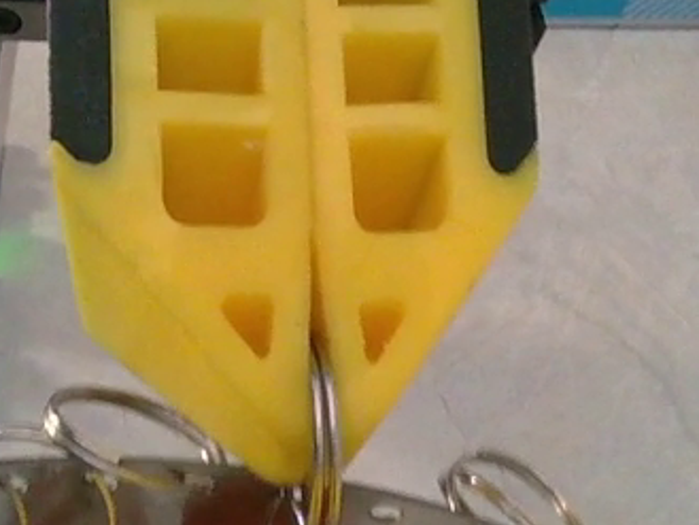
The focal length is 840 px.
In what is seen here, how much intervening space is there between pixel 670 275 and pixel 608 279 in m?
0.04

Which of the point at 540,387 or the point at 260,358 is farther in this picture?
the point at 540,387

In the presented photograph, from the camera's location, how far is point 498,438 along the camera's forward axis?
40.8cm

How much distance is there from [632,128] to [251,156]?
57.0cm

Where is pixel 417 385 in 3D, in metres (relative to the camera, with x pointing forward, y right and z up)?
(0.425, 0.034, -0.063)

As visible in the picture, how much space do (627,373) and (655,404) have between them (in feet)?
0.07

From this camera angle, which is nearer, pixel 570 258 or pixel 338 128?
pixel 338 128

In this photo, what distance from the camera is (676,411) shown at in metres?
0.43

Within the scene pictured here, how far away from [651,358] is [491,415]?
0.340 feet

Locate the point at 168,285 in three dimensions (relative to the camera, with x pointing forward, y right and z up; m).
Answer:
(0.078, -0.017, -0.002)

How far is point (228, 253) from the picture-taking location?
0.263 feet

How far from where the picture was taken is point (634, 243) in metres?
0.52

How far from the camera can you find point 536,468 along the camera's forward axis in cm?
40.0

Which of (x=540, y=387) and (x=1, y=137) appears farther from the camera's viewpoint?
(x=1, y=137)

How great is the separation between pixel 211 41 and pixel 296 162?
0.051ft

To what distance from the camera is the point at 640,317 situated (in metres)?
0.48

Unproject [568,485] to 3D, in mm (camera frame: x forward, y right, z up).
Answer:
(395, 103, -106)

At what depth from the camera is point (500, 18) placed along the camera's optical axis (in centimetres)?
9.3

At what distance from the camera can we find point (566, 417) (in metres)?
0.42

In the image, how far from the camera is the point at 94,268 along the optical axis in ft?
0.26

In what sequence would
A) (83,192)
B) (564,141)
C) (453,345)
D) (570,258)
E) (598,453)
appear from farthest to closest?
(564,141)
(570,258)
(453,345)
(598,453)
(83,192)

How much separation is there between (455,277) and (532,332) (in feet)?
1.27

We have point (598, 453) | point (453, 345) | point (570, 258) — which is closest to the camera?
point (598, 453)
